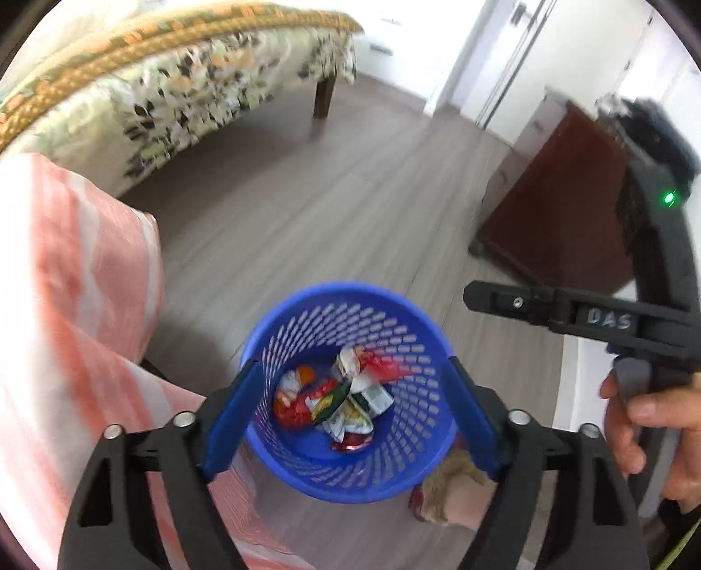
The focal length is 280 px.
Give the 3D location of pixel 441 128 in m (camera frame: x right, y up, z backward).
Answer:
(0.499, 0.873, -1.303)

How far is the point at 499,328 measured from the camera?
68.2 centimetres

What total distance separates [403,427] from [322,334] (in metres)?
0.193

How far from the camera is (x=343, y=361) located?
43.9 centimetres

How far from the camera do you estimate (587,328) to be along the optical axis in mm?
86

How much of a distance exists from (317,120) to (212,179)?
0.562m

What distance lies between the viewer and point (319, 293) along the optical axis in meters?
0.326

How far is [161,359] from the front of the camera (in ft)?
1.479

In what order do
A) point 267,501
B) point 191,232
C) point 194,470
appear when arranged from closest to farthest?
1. point 194,470
2. point 267,501
3. point 191,232

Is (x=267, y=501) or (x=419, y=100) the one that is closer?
(x=267, y=501)

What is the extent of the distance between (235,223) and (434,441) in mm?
650

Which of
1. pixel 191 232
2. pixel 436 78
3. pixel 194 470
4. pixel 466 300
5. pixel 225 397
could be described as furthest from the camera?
pixel 436 78

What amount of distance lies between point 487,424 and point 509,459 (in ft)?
0.050

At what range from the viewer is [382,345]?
1.382ft

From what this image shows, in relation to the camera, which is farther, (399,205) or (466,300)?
(399,205)

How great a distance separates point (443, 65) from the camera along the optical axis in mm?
1120

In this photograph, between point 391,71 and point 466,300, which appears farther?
point 391,71

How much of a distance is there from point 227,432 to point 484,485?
18.32 inches

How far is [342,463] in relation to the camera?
37.9 cm

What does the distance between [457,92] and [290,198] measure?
5.294 feet

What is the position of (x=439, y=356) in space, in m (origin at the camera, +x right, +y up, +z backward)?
(0.113, -0.089, -0.329)

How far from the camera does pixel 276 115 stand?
0.989 metres

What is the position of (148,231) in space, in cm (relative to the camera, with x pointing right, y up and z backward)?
(-23.0, 6.3, -25.0)
